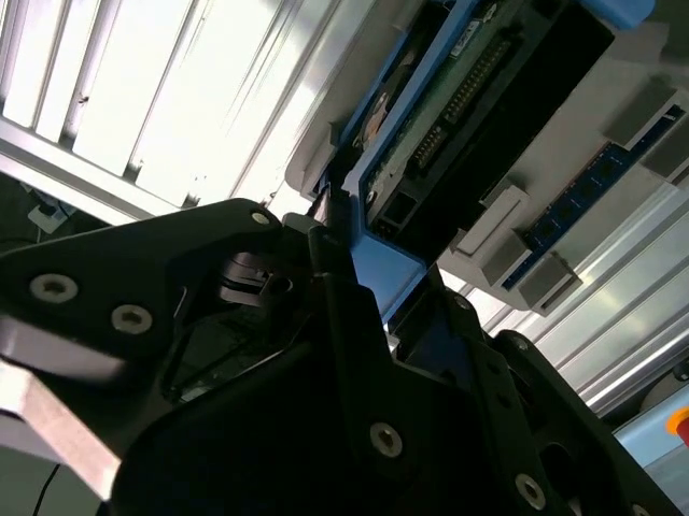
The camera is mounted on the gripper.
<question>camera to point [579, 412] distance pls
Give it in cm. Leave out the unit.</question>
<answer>10.0</answer>
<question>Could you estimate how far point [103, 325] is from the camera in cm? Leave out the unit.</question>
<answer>6.5</answer>
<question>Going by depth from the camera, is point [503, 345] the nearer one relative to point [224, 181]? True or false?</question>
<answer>true</answer>
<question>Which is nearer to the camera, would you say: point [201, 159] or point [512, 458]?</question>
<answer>point [512, 458]</answer>
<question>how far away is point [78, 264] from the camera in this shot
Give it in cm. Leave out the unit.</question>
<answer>7.3</answer>
